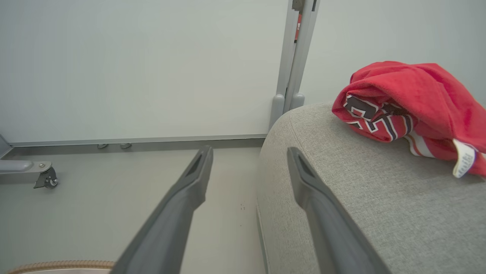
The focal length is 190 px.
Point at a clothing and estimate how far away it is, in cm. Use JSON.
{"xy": [402, 100], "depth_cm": 17.9}
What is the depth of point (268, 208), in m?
0.317
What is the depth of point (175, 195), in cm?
7.8
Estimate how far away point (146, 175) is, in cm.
66.7
